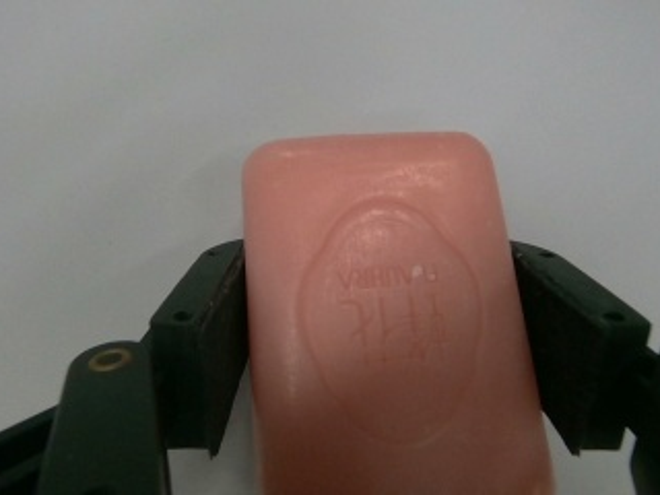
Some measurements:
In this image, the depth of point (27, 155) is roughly 11.5 cm.
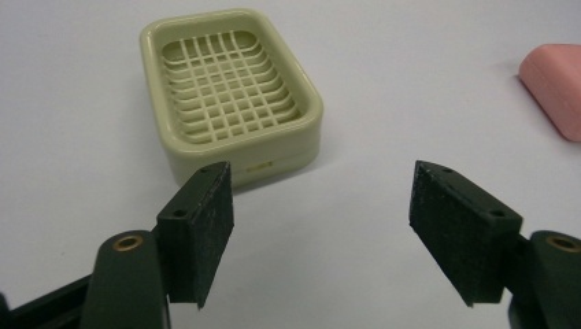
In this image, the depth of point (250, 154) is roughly 14.7 cm.
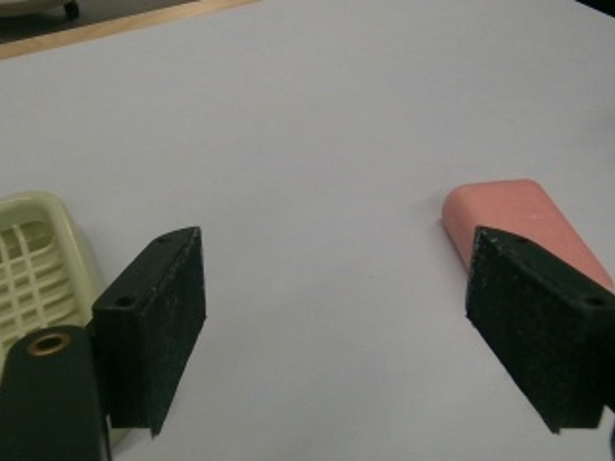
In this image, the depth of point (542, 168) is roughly 28.0 cm.
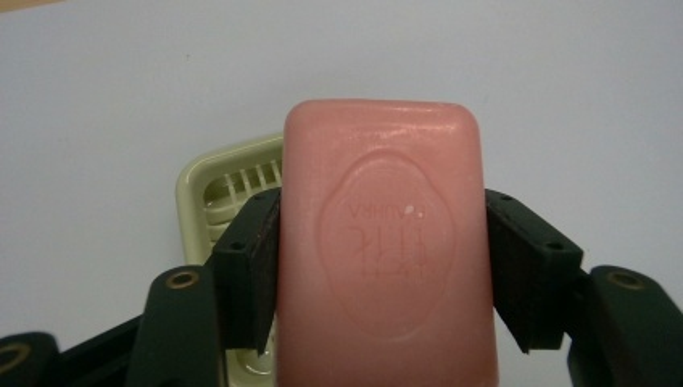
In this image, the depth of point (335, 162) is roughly 8.2 cm.
